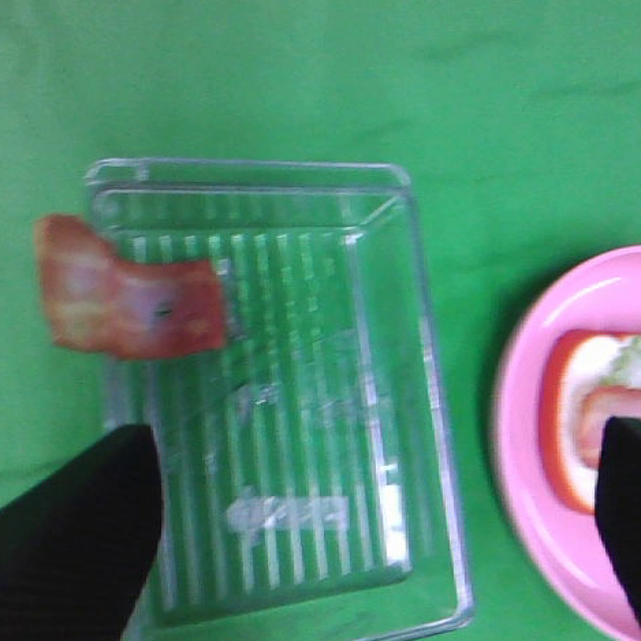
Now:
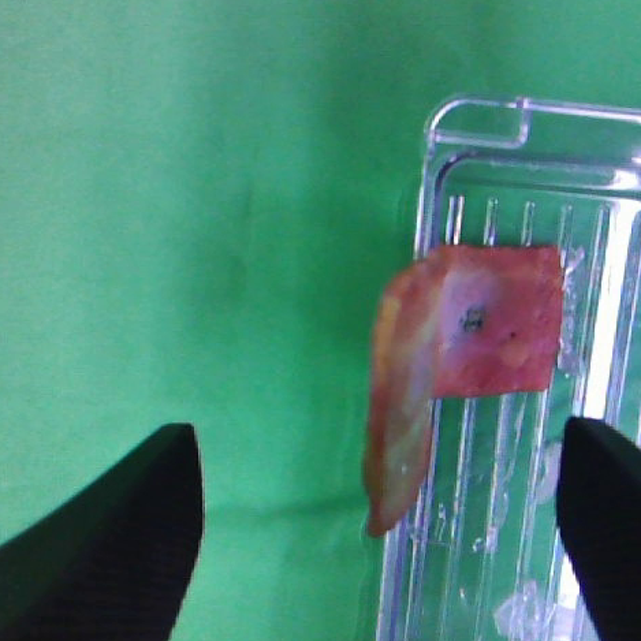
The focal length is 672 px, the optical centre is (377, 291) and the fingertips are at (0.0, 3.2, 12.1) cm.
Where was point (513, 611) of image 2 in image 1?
[237, 511]
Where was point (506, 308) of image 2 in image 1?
[184, 300]
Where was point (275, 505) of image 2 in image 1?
[38, 465]
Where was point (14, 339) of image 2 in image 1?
out of view
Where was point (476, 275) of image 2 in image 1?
[158, 282]
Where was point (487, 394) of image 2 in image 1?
[181, 355]
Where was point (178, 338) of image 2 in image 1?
out of view
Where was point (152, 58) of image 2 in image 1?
out of view
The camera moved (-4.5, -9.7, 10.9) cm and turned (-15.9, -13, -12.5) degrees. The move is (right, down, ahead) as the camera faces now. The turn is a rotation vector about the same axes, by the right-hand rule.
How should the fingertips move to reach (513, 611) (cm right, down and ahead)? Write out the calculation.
Same point in image 1: (237, 511)
Lens distortion: small
Corrected for the turn = (237, 511) rotated by (15.9, 13, 12.5) degrees = (372, 298)
Parallax in y = 298 − 611 = -313 px
Pixels from centre = 298 − 291 = 7 px
Depth = (focal length × move down − pixels from centre × move ahead) / parallax = (672 × (-9.7) − 7 × 10.9) / (-313) = (-6518.4 − 76.3) / (-313) = -6594.7 / (-313) = 21.1 cm
Right of the camera ≈ 4.2 cm
Down from the camera ≈ 9.9 cm
From the fingertips = (right, down, depth) − fingertips = (4.2, 9.9, 21.1) − (0.0, 3.2, 12.1) = (4.2, 6.7, 9.0) cm
Would closing now pinch that exact spot? no
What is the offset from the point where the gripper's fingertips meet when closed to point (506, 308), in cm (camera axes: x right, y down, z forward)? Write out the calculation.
Same point in image 1: (184, 300)
Lens distortion: small
Corrected for the turn = (184, 300) rotated by (15.9, 13, 12.5) degrees = (360, 87)
Parallax in y = 87 − 308 = -221 px
Pixels from centre = 87 − 291 = -204 px
Depth = (focal length × move down − pixels from centre × move ahead) / parallax = (672 × (-9.7) − (-204) × 10.9) / (-221) = (-6518.4 − (-2223.6)) / (-221) = -4294.8 / (-221) = 19.4 cm
Right of the camera = (x − centre x) × depth / focal length = (506 − 377) × 19.4 / 672 = 3.7 cm
Down from the camera = (y − centre y) × depth / focal length = (308 − 291) × 19.4 / 672 = 0.5 cm
From the fingertips = (right, down, depth) − fingertips = (3.7, 0.5, 19.4) − (0.0, 3.2, 12.1) = (3.7, -2.7, 7.3) cm
Would closing now pinch that exact spot? no
